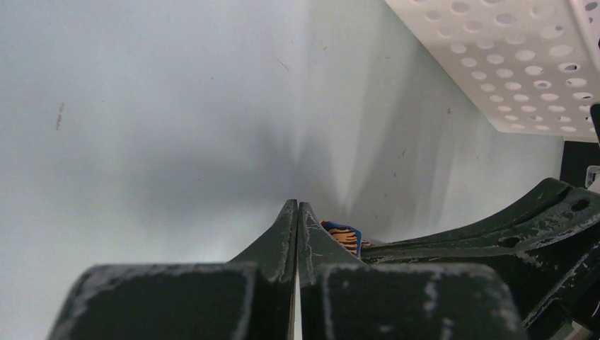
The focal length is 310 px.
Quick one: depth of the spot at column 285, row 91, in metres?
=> The depth is 0.148 m.
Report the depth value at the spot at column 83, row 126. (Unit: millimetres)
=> About 106 mm from the camera.
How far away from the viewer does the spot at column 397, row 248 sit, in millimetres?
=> Approximately 168 mm.
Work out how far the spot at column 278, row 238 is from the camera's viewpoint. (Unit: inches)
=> About 3.7 in.
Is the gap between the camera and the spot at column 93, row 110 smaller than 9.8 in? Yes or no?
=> yes
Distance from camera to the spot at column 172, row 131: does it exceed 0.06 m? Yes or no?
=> yes
